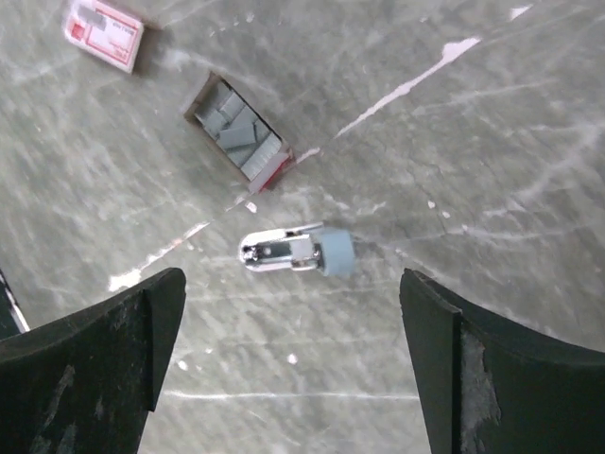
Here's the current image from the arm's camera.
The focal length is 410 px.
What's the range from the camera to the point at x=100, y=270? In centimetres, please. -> It's about 34.4 cm away.
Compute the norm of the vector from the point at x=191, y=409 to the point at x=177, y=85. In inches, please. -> Best guess: 9.9 in.
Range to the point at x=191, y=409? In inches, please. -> 13.0 in or so.
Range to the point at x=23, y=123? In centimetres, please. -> 35.4 cm or so.
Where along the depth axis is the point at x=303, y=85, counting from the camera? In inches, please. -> Approximately 10.6 in.
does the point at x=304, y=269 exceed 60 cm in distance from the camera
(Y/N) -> N
